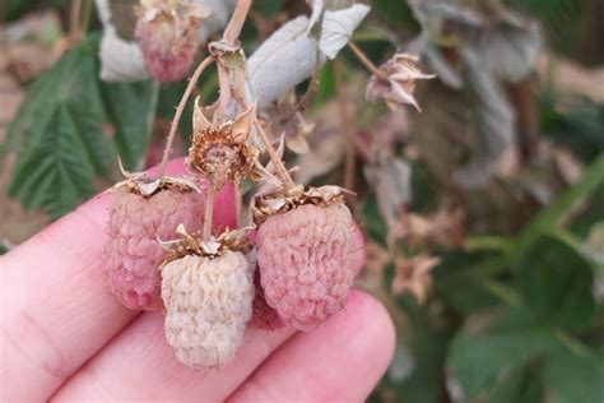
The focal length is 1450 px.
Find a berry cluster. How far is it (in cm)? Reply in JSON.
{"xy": [226, 258], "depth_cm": 22.2}
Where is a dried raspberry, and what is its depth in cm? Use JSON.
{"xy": [306, 263], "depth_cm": 22.3}
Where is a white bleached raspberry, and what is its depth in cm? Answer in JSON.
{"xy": [207, 306], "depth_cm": 21.9}
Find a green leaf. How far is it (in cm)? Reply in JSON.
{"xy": [61, 135], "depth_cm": 29.6}
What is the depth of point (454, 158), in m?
0.354
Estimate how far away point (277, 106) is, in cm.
25.4
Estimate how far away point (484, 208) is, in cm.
38.7
